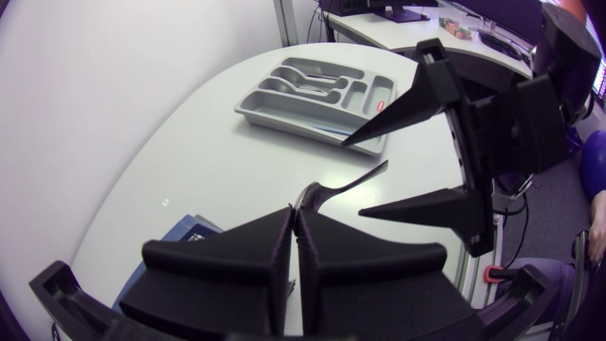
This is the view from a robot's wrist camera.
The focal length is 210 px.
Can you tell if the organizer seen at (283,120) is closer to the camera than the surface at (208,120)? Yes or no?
yes
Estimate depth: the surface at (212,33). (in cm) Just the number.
73.1
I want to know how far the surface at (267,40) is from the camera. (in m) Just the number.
1.049
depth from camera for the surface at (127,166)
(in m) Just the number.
0.560
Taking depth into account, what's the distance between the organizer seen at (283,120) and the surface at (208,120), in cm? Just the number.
27.0
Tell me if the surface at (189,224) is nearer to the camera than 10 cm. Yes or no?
no
